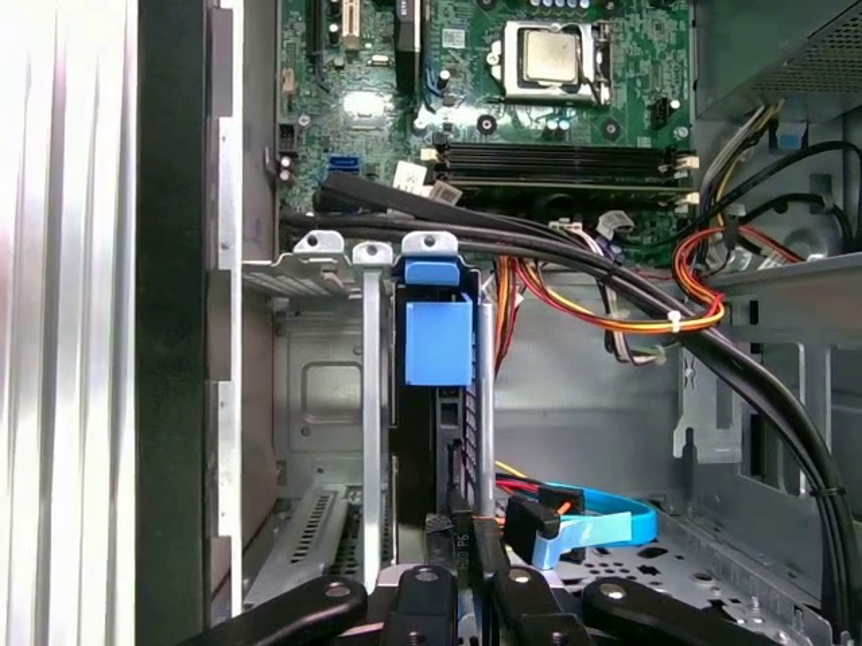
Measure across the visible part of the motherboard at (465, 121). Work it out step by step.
Physical size ≈ 24.5 cm
Endpoints: (279, 121), (690, 121)
Size in pixels = 690 − 279 = 411 px
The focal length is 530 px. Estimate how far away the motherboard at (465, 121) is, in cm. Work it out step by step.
Distance = focal length × physical size ÷ size in pixels = 530 × 24.5 ÷ 411 = 31.6 cm
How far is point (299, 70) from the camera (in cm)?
30.3
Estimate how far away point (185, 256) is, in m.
0.145
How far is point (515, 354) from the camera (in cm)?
32.6
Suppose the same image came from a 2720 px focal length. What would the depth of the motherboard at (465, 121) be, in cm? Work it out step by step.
Distance = focal length × physical size ÷ size in pixels = 2720 × 24.5 ÷ 411 = 162.1 cm
